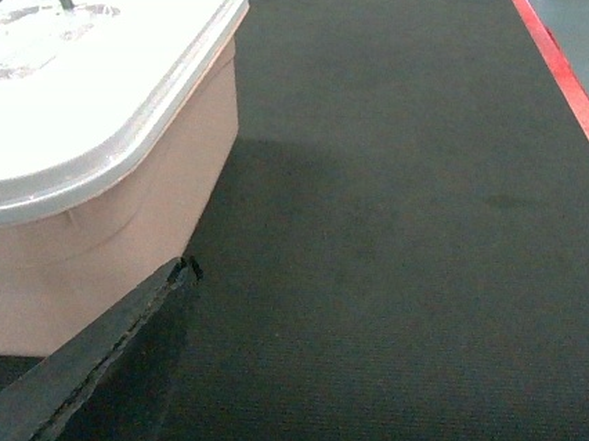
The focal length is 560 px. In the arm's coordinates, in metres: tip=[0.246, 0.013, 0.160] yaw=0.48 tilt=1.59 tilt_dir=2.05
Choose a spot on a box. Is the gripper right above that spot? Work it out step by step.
Box: pixel (54, 248)
Going straight down, the gripper lands: below the image
Error right in the image ~ -0.164 m
Error up in the image ~ 0.129 m
Image right, in the arm's axes = (cos(yaw), sin(yaw)) = (cos(0.48), sin(0.48)) = (0.887, 0.462)
Image up, in the arm's axes = (-sin(yaw), cos(yaw)) = (-0.462, 0.887)
Move = error right * image right + error up * image up = -0.164 * (0.887, 0.462) + 0.129 * (-0.462, 0.887) = (-0.205, 0.039) m
Goal = tip + move = (0.246, 0.013) + (-0.205, 0.039) = (0.041, 0.052) m
Length of the move = sqrt((-0.205)**2 + 0.039**2) = 0.209 m
Lined up (within 0.02 m)? 0.209 >= 0.02, so no
